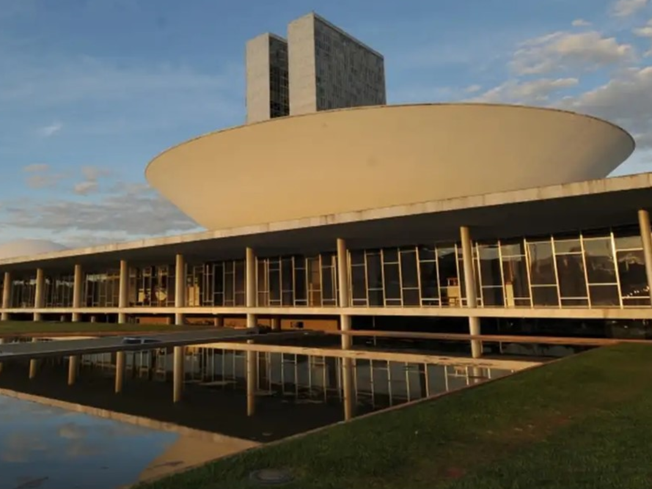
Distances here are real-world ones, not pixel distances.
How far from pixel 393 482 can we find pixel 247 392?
21.6 feet

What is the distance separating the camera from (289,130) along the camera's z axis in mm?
27565

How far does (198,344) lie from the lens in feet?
70.3

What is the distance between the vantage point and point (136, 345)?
757 inches

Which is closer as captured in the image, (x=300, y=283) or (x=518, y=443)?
(x=518, y=443)

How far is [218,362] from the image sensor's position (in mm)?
15619

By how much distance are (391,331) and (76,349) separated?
16.4 m

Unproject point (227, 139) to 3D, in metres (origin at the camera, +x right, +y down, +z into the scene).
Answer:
(-5.64, -6.04, 29.06)

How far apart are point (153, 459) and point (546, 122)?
85.3 feet

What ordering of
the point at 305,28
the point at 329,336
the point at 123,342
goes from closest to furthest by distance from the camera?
the point at 123,342 → the point at 329,336 → the point at 305,28

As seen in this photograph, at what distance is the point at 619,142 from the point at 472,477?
100 ft

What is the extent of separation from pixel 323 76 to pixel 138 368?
68909 mm

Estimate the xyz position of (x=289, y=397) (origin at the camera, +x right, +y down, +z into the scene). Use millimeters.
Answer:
(-728, 3064, 10234)

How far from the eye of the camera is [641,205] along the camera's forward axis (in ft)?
62.3

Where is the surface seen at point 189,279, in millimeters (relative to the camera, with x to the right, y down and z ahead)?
(-10598, 2714, 39163)

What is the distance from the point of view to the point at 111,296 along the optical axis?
148 feet

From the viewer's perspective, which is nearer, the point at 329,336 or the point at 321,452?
the point at 321,452

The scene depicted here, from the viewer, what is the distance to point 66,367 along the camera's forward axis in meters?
14.5

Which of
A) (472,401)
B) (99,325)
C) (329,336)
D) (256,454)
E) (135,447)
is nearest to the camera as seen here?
(256,454)

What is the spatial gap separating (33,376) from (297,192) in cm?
1865

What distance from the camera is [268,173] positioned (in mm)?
29201

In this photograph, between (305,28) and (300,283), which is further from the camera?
(305,28)

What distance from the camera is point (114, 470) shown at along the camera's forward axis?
5.90 meters
